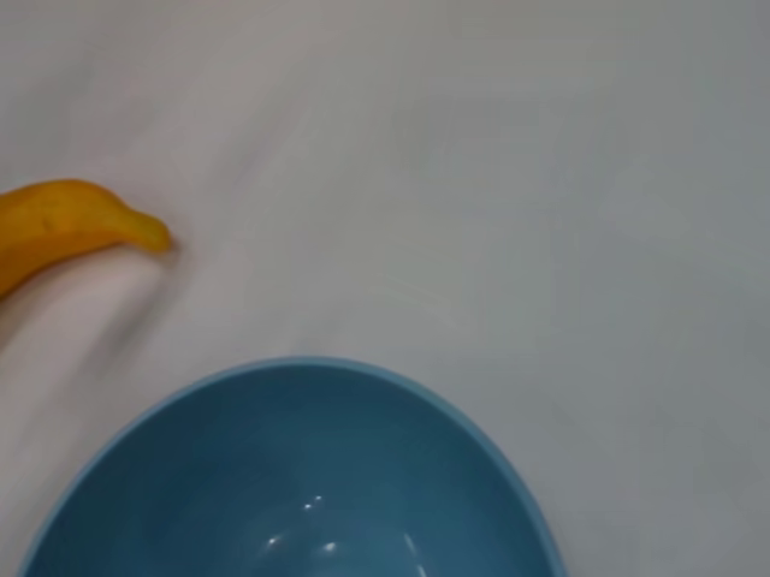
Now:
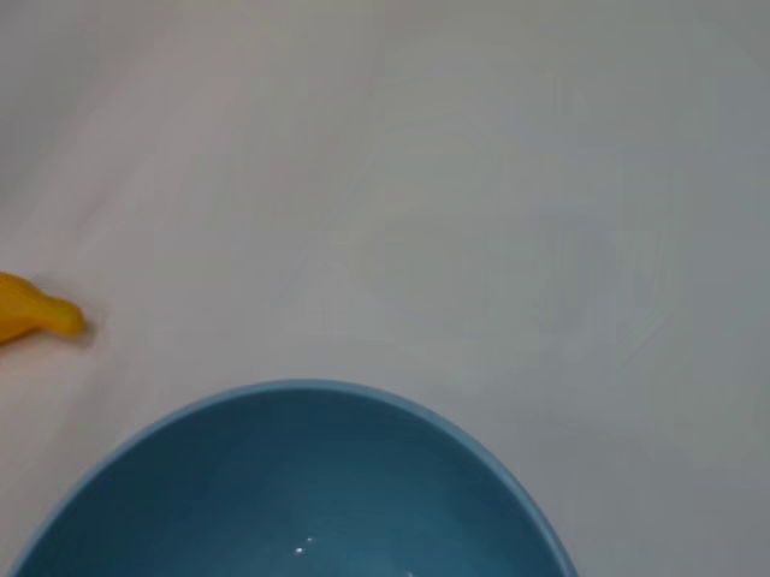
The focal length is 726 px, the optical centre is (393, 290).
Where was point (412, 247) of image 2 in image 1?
[518, 193]
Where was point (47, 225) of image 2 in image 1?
[127, 129]
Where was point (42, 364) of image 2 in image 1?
[125, 280]
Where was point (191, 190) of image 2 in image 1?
[280, 106]
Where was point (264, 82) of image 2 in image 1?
out of view
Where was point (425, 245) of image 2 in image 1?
[533, 193]
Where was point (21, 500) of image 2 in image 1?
[105, 418]
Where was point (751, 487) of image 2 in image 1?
out of view
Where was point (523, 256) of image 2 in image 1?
[643, 216]
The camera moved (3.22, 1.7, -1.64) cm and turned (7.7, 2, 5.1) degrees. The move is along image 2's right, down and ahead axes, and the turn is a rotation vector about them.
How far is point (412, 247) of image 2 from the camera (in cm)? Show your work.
Match in image 1: (518, 193)
Lens distortion: small
Corrected for the turn = (518, 193) rotated by (-7.7, -2, -5.1) degrees = (486, 282)
Shift in x = 486 - 412 = 74 px
Pixels from centre = 486 - 393 = 93 px
Depth = (focal length * move right - pixels from centre * move ahead) / shift = (726 * 3.22 - 93 * (-1.64)) / 74 = (2337.72 - (-152.52)) / 74 = 2490.24 / 74 = 33.7 cm
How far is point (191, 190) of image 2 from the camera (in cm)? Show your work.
Match in image 1: (280, 106)
Lens distortion: small
Corrected for the turn = (280, 106) rotated by (-7.7, -2, -5.1) degrees = (245, 218)
Shift in x = 245 - 191 = 54 px
Pixels from centre = 245 - 393 = -148 px
Depth = (focal length * move right - pixels from centre * move ahead) / shift = (726 * 3.22 - (-148) * (-1.64)) / 54 = (2337.72 - 242.72) / 54 = 2095 / 54 = 38.8 cm
